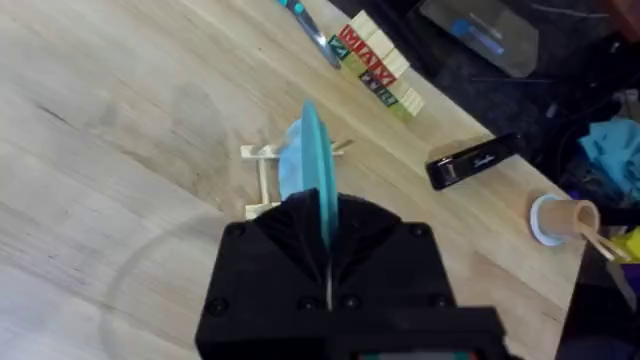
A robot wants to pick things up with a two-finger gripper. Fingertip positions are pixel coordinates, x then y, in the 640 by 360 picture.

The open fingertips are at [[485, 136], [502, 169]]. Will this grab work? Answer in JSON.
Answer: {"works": true}

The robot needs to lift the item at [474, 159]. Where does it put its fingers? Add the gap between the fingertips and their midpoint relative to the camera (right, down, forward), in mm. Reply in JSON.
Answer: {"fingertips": [[478, 140], [490, 171]], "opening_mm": 48, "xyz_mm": [228, -26, 522]}

